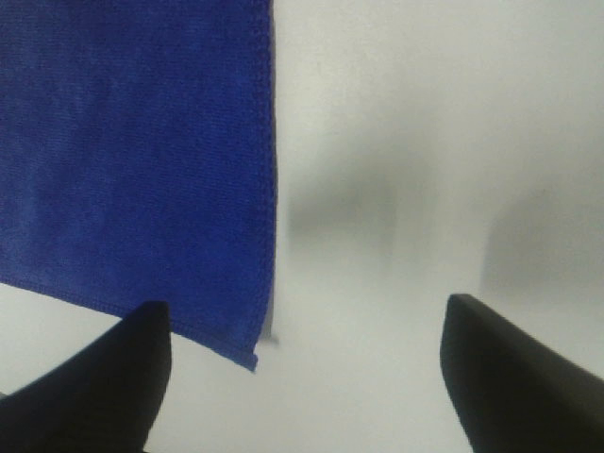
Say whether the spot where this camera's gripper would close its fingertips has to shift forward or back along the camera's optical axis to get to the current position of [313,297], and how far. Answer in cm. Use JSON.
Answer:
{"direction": "forward", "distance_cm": 4.3}

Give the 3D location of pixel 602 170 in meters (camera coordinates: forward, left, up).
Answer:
(0.119, -0.075, 0.010)

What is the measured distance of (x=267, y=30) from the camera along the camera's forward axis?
131 mm

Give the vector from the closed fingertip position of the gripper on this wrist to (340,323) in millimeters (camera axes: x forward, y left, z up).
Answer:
(43, -13, -8)

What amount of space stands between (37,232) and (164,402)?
0.091 m

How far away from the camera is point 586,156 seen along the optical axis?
11.9 centimetres

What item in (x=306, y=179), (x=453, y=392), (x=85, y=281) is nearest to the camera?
(x=453, y=392)

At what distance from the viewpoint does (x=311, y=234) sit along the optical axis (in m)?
0.154

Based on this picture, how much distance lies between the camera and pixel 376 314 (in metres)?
0.158

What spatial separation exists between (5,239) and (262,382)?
123mm

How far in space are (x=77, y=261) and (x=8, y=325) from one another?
0.234 ft

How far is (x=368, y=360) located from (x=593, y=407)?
100 mm

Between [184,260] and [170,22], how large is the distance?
81 millimetres

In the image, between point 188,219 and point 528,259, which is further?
point 188,219

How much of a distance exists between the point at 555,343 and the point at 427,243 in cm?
4.7

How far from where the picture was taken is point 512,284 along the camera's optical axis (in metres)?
0.138

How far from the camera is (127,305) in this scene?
0.191 meters

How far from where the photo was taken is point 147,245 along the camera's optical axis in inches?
6.88

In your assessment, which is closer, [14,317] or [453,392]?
[453,392]

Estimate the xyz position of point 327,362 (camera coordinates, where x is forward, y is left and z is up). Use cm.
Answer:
(17.2, -0.9, -5.6)

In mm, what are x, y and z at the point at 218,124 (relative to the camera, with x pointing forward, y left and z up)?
(146, 26, 27)

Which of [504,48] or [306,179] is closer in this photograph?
[504,48]

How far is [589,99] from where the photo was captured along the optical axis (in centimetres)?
11.5

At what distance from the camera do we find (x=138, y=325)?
0.332 feet

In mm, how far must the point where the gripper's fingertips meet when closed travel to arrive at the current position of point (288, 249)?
43

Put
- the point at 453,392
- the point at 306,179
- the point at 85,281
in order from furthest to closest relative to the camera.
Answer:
1. the point at 85,281
2. the point at 306,179
3. the point at 453,392

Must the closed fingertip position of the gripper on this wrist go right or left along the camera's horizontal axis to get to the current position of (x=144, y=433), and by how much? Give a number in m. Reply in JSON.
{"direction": "left", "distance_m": 0.034}
